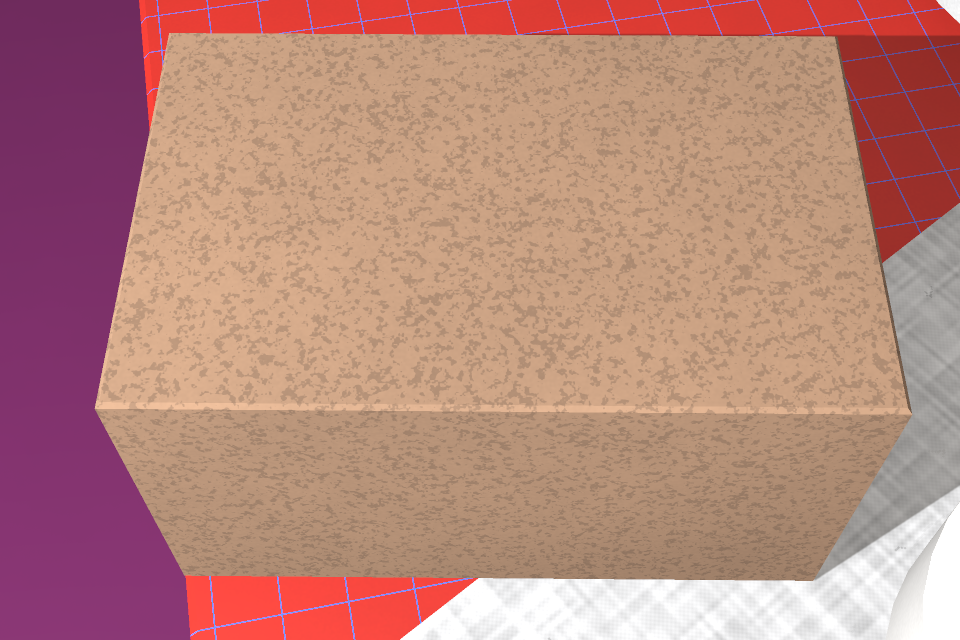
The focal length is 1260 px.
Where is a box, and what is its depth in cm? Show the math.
Position in the image: (503, 308)
Edge pixels: (115, 304), (890, 308)
Apparent size = √((890 - 115)² + (308 - 304)²) = 775 px
Real size ≈ 13.2 cm
Depth = focal length · real size / apparent size = 1260 · 13.2 / 775 = 21.5 cm
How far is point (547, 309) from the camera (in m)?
0.216
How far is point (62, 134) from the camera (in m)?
1.154
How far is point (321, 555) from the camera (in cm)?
25.8
